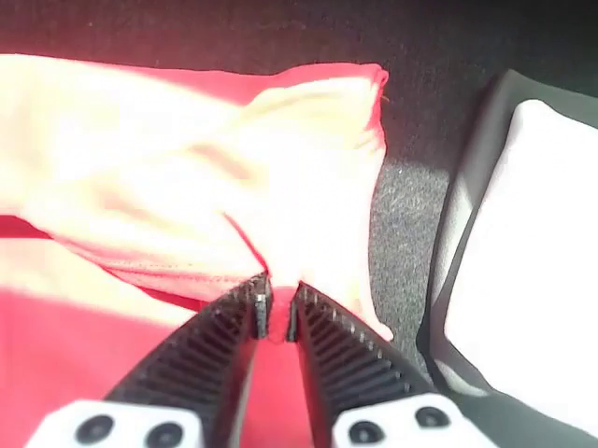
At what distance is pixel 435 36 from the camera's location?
0.689ft

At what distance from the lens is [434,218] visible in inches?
8.58

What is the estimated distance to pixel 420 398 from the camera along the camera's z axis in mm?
81

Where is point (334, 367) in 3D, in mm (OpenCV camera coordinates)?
(6, 32, 95)

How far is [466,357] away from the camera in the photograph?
192mm

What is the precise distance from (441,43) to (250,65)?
0.095 meters

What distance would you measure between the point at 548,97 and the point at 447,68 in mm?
49

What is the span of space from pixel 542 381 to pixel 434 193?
0.099m

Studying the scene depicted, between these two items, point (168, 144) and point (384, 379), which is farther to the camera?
point (168, 144)

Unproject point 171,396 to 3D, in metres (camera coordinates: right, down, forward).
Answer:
(-0.027, 0.034, 0.084)

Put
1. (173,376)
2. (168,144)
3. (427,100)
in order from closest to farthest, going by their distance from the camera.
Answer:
(173,376), (168,144), (427,100)

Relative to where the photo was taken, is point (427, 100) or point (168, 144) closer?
point (168, 144)

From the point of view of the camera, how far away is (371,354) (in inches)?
3.90

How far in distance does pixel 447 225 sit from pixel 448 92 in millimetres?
67

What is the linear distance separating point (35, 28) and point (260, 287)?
171 mm

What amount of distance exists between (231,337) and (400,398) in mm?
44

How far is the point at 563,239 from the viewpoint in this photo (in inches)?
7.89

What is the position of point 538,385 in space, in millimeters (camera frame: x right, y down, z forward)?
(103, 72, 189)

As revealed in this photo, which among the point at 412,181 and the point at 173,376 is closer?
the point at 173,376

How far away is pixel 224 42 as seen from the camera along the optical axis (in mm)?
203

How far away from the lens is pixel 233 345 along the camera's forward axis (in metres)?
0.103

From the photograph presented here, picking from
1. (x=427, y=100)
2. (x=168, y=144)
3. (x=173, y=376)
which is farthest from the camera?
(x=427, y=100)

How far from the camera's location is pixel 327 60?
20.7cm
